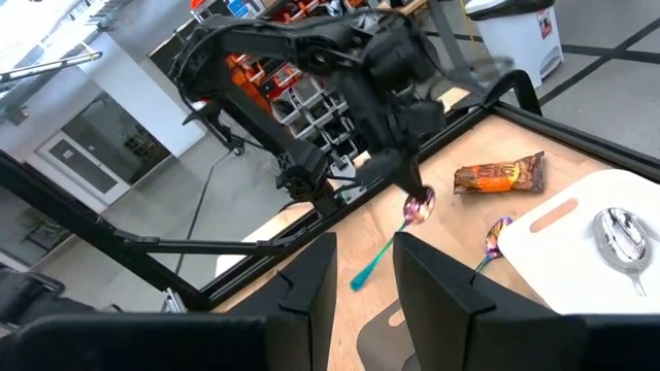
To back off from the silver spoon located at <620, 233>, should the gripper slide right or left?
left
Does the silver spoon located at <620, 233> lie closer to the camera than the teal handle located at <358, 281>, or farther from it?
closer
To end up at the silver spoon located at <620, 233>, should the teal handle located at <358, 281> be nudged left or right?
right
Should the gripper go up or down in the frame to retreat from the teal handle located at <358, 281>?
up
